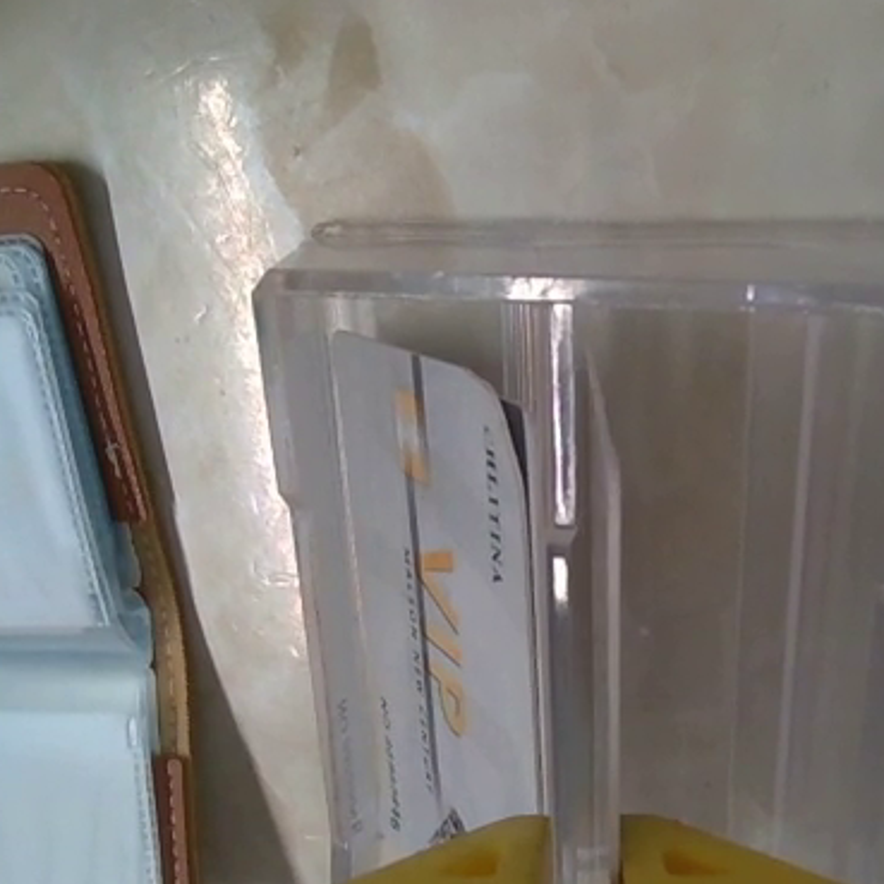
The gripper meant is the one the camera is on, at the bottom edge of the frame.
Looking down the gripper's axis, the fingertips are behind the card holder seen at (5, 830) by 6.1 cm.
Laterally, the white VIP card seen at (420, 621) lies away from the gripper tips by 2.1 cm to the left.
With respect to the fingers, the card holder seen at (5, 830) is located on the left.
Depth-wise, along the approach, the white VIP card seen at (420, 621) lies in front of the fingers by 3.5 cm.
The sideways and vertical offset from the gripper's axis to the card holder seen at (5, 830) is 10.6 cm to the left and 5.6 cm down.
